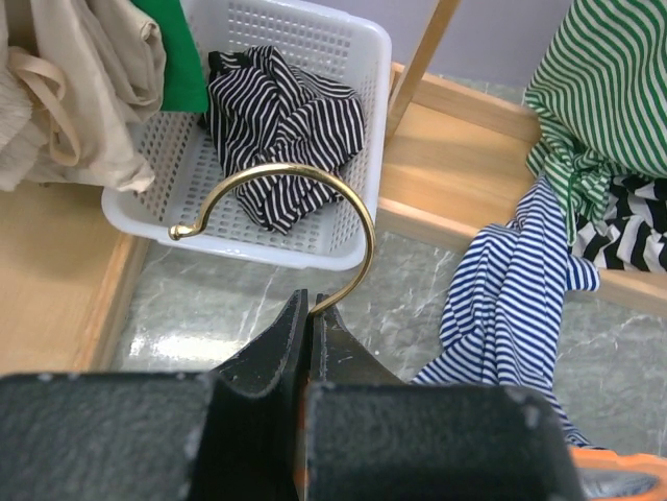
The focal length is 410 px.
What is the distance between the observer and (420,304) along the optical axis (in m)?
0.511

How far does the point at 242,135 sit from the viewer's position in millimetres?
487

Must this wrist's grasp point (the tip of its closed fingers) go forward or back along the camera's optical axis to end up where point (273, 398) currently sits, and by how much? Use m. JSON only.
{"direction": "back", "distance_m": 0.097}

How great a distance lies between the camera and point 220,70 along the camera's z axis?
1.746ft

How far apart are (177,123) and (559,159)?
1.607ft

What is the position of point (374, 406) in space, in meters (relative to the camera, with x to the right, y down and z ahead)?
(0.003, 0.012, 0.032)

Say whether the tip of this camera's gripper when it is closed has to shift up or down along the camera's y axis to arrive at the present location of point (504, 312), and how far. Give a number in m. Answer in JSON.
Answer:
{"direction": "down", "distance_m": 0.049}

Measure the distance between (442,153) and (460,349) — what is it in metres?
0.288

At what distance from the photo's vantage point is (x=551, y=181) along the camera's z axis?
52.4 centimetres

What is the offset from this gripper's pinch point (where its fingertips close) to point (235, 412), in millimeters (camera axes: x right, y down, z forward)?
(-4, -1, -106)

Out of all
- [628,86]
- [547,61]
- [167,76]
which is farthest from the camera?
[547,61]

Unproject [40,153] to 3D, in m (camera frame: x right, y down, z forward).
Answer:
(-0.243, -0.083, 0.336)

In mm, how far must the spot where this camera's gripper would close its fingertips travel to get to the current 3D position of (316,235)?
368

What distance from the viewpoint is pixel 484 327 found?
1.494 feet

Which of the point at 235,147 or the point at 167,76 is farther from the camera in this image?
the point at 235,147

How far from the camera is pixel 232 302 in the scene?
474mm

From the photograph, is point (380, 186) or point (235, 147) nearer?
point (235, 147)

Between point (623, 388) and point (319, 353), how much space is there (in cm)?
58.8

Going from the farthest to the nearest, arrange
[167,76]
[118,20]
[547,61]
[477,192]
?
[477,192] → [547,61] → [167,76] → [118,20]

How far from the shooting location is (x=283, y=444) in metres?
0.061

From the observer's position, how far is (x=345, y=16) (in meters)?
0.526

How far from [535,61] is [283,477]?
2.411ft

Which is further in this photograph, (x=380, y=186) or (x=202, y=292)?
(x=380, y=186)

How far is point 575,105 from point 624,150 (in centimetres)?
8.5

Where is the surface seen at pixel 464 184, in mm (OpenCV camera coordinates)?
(189, -99, 583)

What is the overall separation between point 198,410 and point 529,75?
771 millimetres

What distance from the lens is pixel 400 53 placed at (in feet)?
2.079
